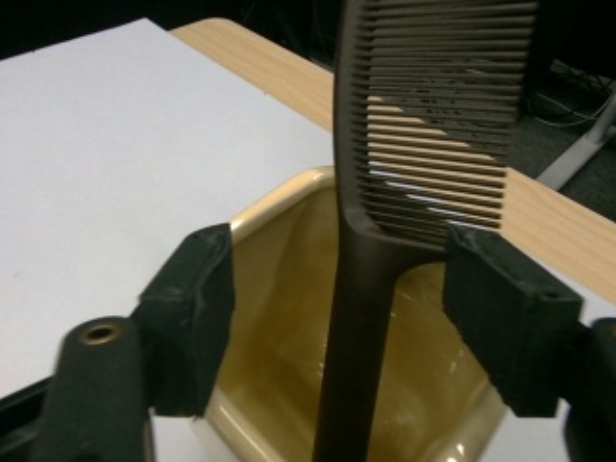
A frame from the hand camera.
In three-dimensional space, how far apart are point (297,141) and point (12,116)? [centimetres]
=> 22.7
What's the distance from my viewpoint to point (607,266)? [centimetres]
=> 27.9
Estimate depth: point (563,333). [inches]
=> 2.6
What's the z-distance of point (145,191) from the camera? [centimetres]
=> 28.0
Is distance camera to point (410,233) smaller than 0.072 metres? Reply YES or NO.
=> NO
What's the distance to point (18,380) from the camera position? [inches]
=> 7.7
